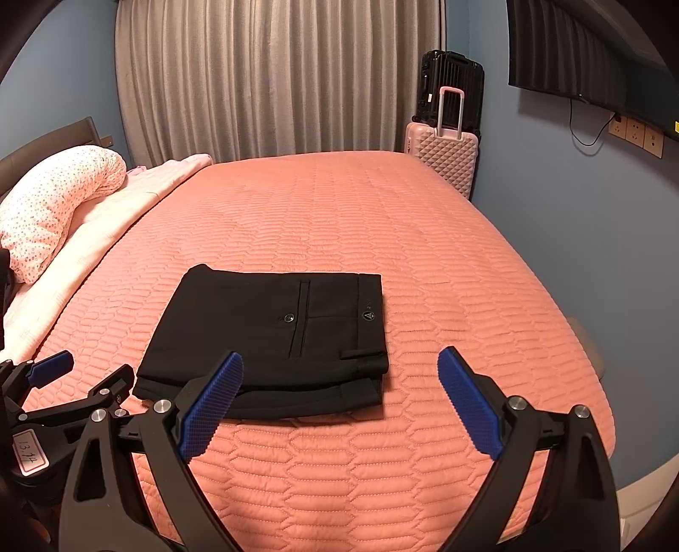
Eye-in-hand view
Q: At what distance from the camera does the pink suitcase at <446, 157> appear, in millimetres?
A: approx. 1361 mm
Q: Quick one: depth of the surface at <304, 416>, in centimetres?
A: approx. 26.4 cm
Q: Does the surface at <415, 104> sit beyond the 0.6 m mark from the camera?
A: yes
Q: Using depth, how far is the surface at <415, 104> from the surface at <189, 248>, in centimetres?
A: approx. 160.8 cm
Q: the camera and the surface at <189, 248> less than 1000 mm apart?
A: yes
